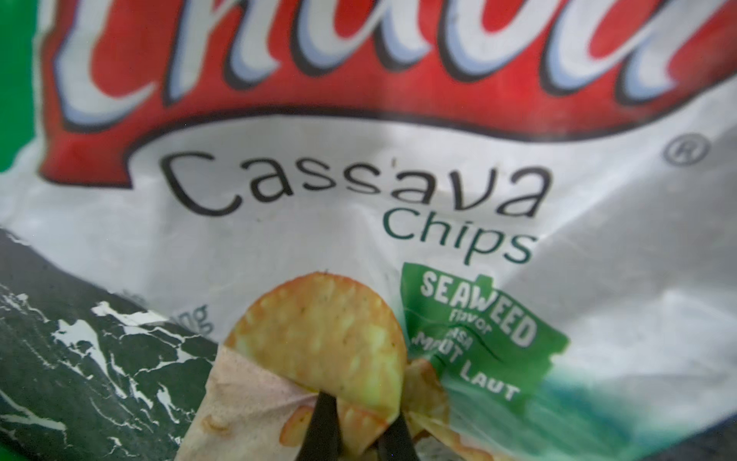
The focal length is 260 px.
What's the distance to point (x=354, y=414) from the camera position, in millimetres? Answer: 74 mm
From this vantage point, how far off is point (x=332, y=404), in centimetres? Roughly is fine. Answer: 7 cm
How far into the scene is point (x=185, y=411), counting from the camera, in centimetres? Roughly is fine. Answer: 13 cm
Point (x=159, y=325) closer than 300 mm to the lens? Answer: Yep
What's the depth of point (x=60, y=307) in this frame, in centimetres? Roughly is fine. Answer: 14 cm
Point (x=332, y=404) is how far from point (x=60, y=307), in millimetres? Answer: 165 mm
